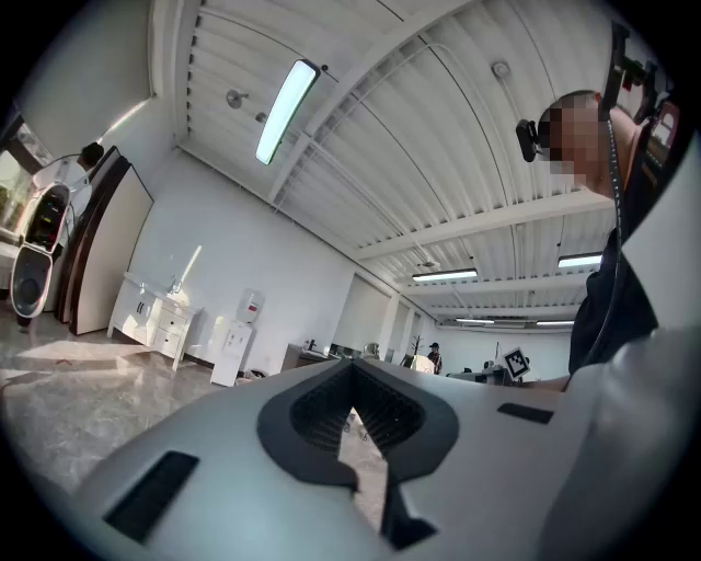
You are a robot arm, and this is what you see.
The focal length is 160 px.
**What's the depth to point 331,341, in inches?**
around 123.0 in

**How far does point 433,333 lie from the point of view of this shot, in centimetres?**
around 485.1 cm

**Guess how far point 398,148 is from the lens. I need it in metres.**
around 1.364 m

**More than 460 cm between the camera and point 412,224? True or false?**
false

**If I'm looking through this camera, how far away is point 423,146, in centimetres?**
around 125.6 cm

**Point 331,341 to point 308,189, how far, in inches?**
around 107.4 in

